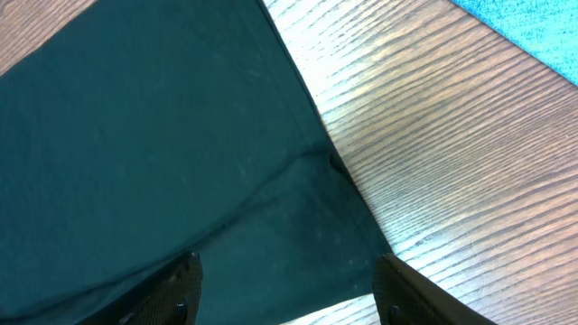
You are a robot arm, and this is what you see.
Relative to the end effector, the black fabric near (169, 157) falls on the left.
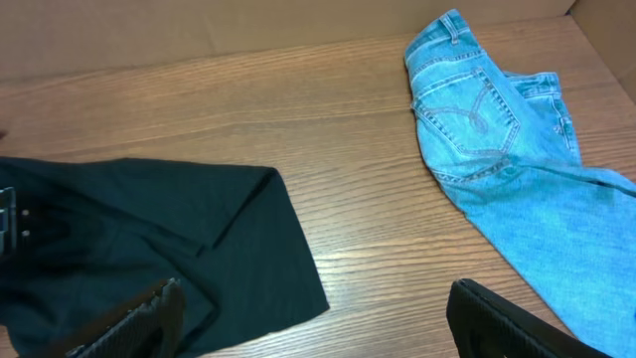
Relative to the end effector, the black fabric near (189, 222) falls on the left.
